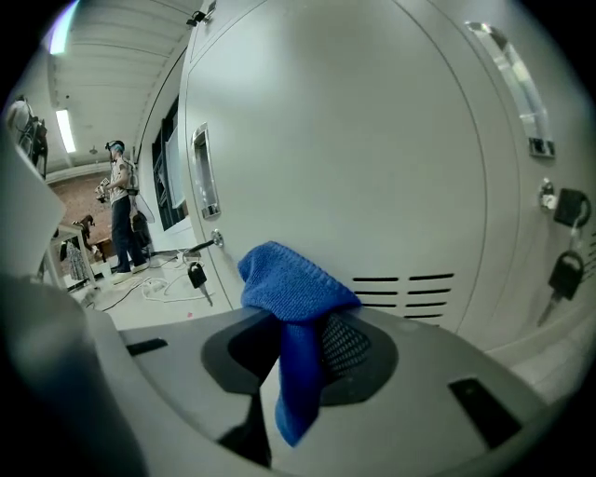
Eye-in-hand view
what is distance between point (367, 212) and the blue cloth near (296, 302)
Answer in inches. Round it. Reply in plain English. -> Measured point to point, point (367, 212) and the blue cloth near (296, 302) are 3 inches apart.
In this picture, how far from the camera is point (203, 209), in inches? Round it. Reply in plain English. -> From the lens, point (203, 209) is about 6 inches away.
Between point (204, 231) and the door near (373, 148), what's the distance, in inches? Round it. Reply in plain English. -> The direct distance between point (204, 231) and the door near (373, 148) works out to 8 inches.
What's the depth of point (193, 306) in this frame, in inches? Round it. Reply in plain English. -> The camera is separated from point (193, 306) by 16 inches.
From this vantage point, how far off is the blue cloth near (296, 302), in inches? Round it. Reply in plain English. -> From where the picture was taken, the blue cloth near (296, 302) is about 3 inches away.
